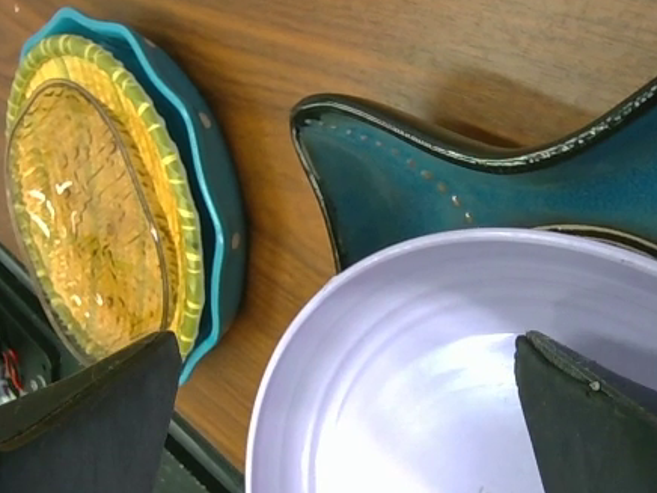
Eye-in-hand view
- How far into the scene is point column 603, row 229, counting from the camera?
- 16.3 cm
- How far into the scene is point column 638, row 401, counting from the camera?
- 9.2 cm
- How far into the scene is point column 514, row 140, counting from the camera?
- 18.3 cm
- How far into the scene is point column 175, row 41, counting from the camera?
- 27.9 cm
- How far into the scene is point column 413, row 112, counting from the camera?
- 20.5 cm
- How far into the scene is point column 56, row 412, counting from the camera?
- 9.1 cm
